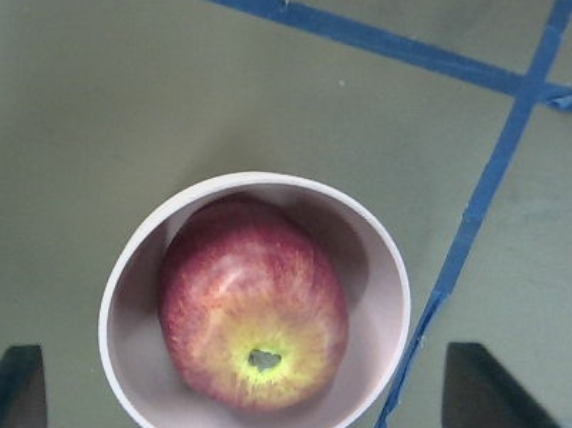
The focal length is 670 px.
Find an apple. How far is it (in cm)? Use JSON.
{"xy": [249, 302], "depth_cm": 23.1}
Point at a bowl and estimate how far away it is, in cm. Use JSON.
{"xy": [177, 415], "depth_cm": 27.0}
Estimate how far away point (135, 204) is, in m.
0.29
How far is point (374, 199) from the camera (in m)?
0.30
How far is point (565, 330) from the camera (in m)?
0.33
